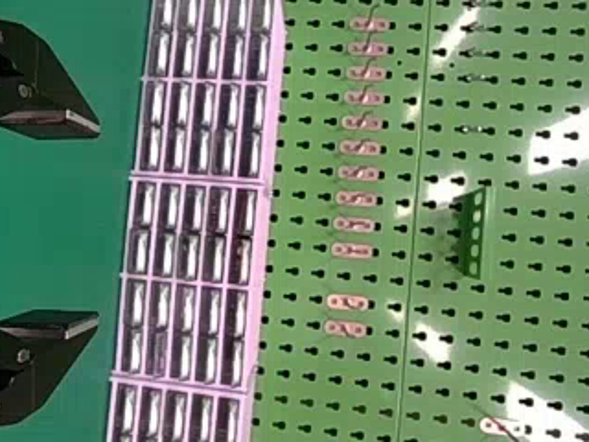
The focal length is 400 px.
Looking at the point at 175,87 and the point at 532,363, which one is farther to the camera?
the point at 532,363

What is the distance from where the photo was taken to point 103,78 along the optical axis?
54.1 cm

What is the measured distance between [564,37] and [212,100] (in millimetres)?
668

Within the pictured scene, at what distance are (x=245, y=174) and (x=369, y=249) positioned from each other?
284mm

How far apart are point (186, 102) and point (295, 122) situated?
0.230 m

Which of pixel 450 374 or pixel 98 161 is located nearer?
pixel 98 161

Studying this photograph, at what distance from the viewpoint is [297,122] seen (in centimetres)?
78.8

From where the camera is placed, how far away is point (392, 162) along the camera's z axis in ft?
2.542

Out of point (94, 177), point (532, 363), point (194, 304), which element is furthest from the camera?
point (532, 363)

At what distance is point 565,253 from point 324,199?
44.9cm

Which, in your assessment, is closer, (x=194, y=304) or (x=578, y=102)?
(x=194, y=304)

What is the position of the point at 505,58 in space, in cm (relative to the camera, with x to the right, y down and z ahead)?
(39.8, -30.9, 77.7)

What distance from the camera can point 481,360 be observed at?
74.5cm

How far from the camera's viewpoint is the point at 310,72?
814mm

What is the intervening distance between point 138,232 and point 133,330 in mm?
159

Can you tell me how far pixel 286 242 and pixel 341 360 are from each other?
244mm

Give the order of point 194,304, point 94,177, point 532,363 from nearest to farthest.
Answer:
point 94,177
point 194,304
point 532,363

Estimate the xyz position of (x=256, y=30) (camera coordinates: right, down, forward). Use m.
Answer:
(-0.062, -0.310, 0.643)

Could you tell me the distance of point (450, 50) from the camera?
2.568 feet

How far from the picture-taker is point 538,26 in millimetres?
778

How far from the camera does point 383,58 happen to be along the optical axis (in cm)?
78.8

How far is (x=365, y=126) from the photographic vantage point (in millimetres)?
781

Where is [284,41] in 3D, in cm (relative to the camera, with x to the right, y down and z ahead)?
(-2.1, -35.6, 79.0)
